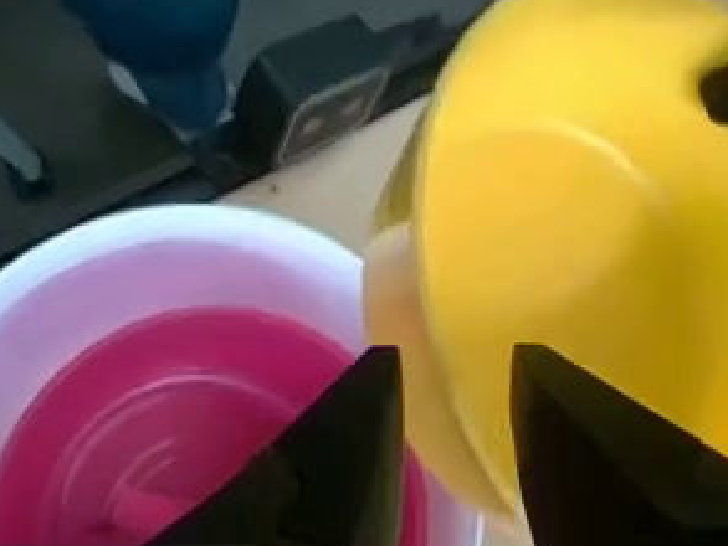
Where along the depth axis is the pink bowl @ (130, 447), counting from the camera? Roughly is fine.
26 cm
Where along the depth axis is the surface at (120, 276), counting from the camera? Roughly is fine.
24 cm
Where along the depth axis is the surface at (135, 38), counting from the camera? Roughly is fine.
68 cm
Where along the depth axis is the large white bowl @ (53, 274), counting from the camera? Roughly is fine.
22 cm
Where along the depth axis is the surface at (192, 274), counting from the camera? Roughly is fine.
24 cm
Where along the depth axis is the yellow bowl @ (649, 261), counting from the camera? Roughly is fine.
19 cm
